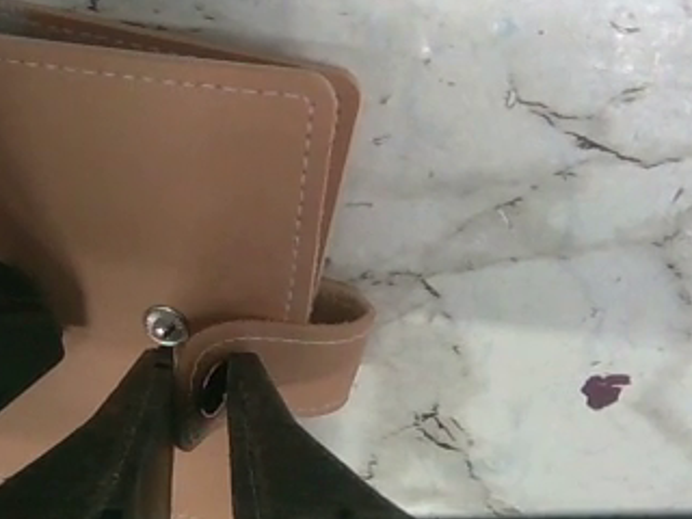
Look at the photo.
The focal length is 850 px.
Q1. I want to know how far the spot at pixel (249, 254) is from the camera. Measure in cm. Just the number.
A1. 14.0

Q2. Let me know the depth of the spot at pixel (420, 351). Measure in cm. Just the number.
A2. 17.1

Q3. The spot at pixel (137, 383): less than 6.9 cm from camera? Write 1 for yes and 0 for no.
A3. 0

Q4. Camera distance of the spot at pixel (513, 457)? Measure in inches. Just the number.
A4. 7.2

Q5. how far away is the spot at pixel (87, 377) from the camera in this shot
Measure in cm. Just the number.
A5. 16.0

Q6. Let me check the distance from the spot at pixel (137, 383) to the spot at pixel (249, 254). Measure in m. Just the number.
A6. 0.030

